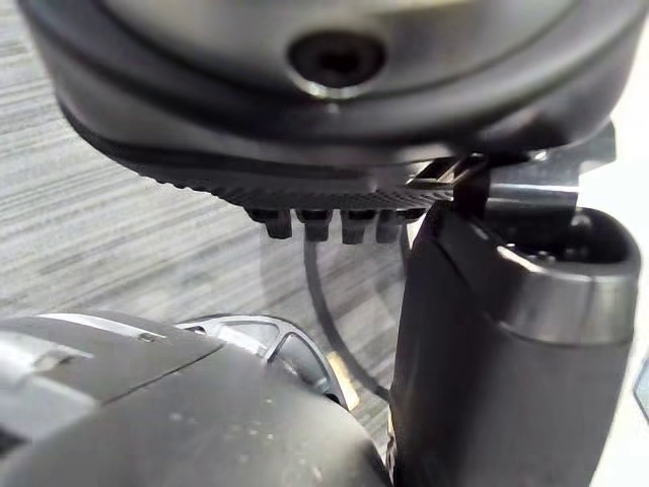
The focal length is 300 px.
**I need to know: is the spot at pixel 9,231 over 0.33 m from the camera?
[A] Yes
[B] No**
[A]

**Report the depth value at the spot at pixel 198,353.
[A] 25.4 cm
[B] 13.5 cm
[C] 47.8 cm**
[B]

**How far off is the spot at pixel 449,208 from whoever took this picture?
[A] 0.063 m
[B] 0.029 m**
[A]

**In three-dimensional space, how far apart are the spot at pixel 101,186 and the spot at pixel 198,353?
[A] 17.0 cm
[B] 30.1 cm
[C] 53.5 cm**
[C]

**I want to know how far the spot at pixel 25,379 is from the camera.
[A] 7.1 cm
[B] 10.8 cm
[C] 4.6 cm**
[B]

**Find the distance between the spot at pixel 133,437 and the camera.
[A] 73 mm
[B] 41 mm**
[A]

